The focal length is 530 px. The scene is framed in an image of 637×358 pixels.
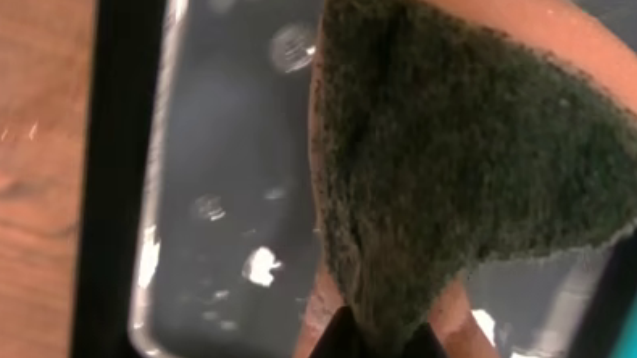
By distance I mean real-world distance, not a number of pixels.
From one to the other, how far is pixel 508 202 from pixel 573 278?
0.495 feet

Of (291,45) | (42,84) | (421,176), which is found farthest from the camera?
(42,84)

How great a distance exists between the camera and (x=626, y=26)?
0.541ft

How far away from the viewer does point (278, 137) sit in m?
0.207

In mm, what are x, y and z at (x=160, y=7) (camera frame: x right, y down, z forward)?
(-59, -65, 202)

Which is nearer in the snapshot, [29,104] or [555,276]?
[555,276]

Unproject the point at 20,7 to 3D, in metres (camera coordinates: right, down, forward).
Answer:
(-0.119, -0.069, 0.221)

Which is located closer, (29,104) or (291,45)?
(291,45)

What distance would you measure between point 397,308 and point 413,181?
19 millimetres

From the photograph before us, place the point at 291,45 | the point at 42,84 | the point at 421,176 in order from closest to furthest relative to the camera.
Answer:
1. the point at 421,176
2. the point at 291,45
3. the point at 42,84

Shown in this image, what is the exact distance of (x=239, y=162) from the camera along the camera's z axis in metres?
0.214

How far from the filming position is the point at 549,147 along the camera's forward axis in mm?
70

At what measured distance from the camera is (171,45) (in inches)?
8.10

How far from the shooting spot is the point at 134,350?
0.832 ft

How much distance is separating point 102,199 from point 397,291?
16.6cm

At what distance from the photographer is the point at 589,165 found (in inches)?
2.78

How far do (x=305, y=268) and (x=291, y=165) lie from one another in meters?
0.045

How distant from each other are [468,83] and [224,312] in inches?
7.62

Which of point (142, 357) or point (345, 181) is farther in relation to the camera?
point (142, 357)

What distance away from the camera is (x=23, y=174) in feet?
0.807

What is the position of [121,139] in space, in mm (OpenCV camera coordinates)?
(-76, -16, 213)

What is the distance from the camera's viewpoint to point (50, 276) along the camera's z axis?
0.261 meters

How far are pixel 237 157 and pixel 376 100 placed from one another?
14.5cm
